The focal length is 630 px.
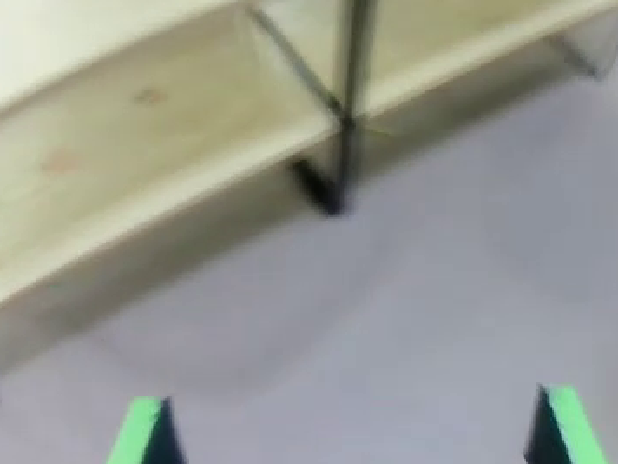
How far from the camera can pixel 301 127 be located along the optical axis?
519mm

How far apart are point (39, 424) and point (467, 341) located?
1.416ft

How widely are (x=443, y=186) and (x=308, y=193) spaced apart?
0.488ft

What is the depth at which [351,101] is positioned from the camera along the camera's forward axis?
48.8 centimetres

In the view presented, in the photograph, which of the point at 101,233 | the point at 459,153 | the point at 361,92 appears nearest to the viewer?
the point at 101,233

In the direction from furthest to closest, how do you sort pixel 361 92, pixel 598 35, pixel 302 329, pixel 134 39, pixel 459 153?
pixel 598 35, pixel 459 153, pixel 302 329, pixel 361 92, pixel 134 39

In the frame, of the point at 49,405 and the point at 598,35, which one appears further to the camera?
the point at 598,35

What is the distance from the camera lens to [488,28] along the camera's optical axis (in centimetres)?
57.3

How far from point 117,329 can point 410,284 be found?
0.979ft

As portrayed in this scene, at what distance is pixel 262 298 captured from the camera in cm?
62.3

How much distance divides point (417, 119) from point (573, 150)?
0.637 ft

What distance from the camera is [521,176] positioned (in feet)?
2.261

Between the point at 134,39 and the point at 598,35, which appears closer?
the point at 134,39

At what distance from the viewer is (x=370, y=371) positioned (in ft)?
1.940

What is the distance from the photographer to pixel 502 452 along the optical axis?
55.7 centimetres

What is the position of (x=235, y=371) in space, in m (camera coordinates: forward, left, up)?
(0.588, 0.071, -0.132)

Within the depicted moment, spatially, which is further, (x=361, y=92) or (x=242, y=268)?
(x=242, y=268)

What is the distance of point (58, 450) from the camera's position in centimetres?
54.7

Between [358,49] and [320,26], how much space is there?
15.4cm

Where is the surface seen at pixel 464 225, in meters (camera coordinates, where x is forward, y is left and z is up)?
(0.661, -0.166, 0.008)

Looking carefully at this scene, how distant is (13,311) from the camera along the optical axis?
609mm

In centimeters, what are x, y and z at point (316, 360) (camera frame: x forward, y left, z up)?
(59.5, -0.7, -12.3)

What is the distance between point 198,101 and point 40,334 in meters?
0.288
